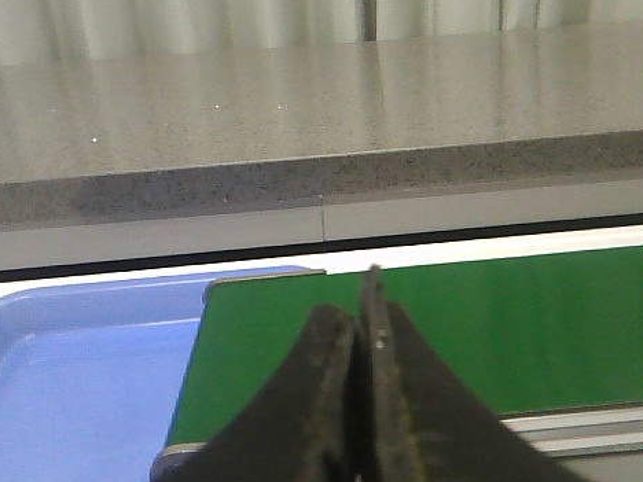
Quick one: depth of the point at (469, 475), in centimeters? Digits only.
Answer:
6.9
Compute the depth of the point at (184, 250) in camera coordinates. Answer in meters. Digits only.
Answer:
0.638
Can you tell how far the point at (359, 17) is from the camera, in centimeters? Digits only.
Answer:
119.5
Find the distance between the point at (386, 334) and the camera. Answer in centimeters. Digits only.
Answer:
10.3
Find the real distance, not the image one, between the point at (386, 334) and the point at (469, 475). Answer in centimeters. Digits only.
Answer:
3.5
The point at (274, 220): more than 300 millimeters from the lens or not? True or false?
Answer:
True
